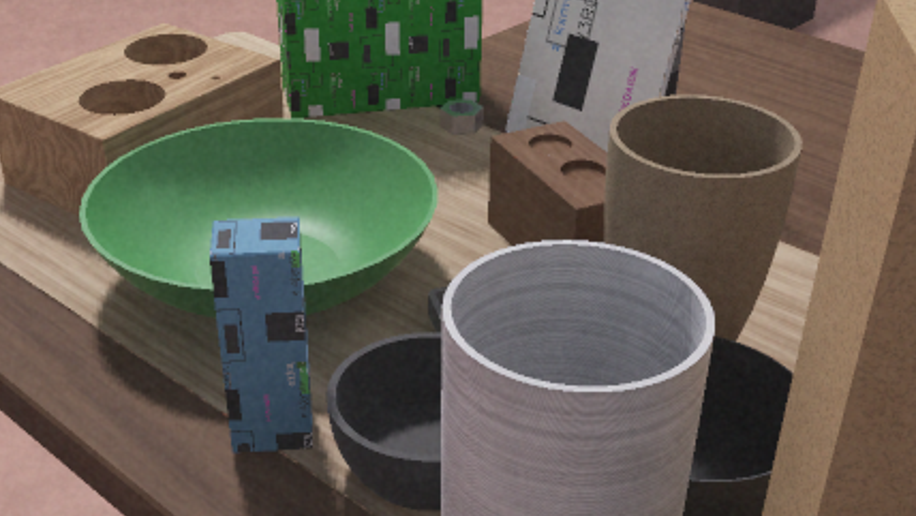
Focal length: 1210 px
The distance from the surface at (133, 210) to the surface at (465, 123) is 24.4 centimeters.
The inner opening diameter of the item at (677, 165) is 7.8 centimeters.
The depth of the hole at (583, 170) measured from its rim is 0.5 centimeters.
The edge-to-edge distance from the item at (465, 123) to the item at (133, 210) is 11.6 centimeters.
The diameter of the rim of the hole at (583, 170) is 2.4 centimeters.
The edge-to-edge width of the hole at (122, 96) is 5.1 centimeters.
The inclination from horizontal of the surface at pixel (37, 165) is 90 deg.
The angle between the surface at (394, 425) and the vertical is 90 deg.
